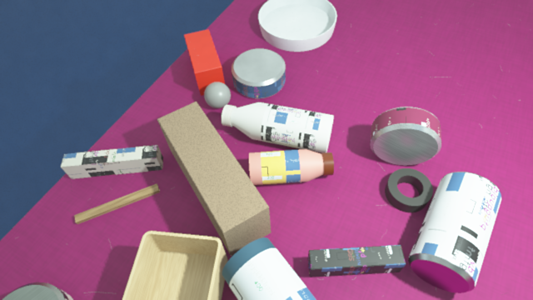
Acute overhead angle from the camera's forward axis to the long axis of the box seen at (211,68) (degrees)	13°
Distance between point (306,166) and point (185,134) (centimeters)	15.6 centimeters
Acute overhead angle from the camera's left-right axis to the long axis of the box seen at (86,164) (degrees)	5°
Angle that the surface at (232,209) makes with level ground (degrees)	0°
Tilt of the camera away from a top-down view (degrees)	35°
